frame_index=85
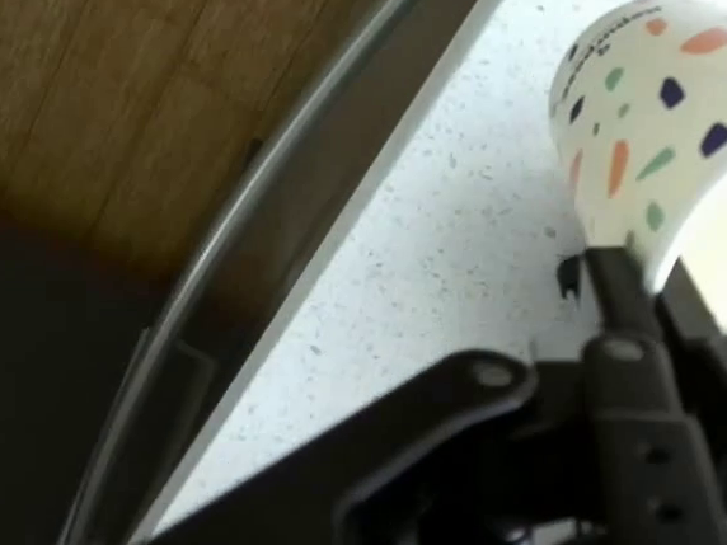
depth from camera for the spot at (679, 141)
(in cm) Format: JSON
{"answer_cm": 16}
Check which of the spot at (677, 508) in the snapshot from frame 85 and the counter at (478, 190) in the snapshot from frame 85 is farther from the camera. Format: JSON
{"answer": "counter at (478, 190) in the snapshot from frame 85"}
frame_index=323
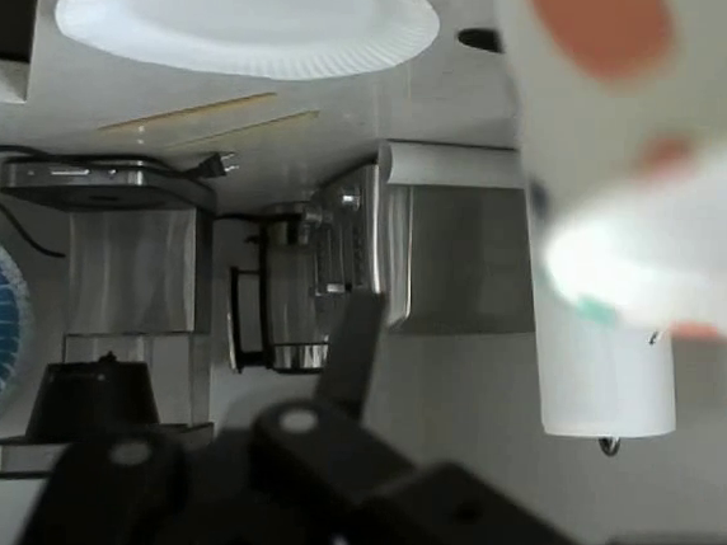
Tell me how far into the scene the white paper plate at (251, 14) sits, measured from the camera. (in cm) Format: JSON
{"answer_cm": 59}
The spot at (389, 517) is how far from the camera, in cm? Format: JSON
{"answer_cm": 9}
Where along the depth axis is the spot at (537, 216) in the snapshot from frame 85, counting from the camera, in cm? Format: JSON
{"answer_cm": 38}
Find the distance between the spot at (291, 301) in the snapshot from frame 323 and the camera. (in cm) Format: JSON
{"answer_cm": 139}
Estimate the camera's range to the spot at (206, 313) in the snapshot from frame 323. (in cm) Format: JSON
{"answer_cm": 125}
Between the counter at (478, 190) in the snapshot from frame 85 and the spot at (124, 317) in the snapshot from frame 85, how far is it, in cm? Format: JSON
{"answer_cm": 103}
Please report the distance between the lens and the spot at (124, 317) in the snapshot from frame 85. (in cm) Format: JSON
{"answer_cm": 133}
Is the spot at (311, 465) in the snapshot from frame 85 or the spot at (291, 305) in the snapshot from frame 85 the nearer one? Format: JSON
{"answer": "spot at (311, 465) in the snapshot from frame 85"}
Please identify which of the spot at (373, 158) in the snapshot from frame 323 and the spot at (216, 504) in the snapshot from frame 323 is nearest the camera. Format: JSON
{"answer": "spot at (216, 504) in the snapshot from frame 323"}
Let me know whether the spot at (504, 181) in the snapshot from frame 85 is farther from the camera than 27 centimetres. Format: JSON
{"answer": true}
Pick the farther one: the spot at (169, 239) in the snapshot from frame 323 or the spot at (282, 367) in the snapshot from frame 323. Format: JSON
{"answer": "spot at (282, 367) in the snapshot from frame 323"}
